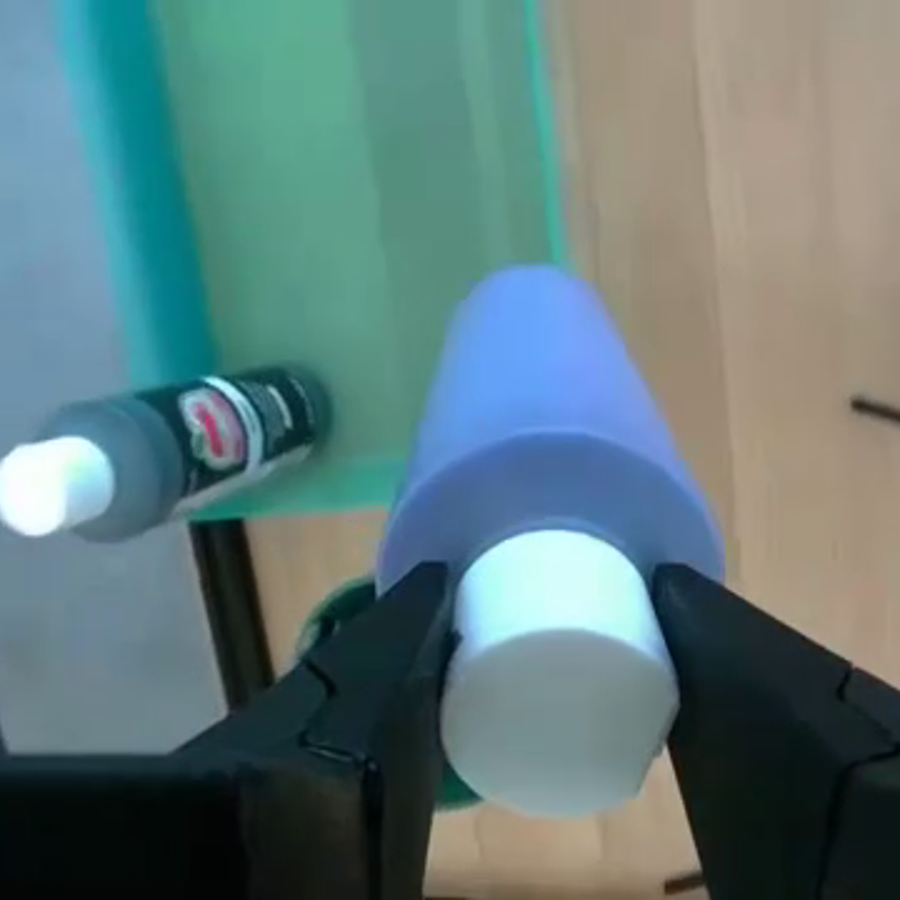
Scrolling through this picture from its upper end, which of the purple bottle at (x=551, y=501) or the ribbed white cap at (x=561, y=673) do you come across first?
the purple bottle
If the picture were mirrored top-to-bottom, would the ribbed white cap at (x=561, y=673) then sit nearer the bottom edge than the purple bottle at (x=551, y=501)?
no
